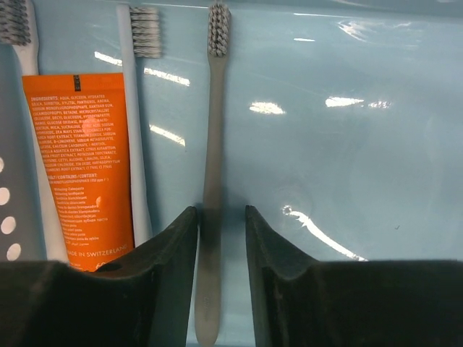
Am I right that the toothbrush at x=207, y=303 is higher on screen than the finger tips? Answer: no
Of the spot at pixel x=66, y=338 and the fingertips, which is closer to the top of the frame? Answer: the fingertips
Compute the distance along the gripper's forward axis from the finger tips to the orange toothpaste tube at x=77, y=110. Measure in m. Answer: about 0.022 metres
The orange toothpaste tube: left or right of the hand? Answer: left
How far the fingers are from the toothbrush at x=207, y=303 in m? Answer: about 0.055 metres
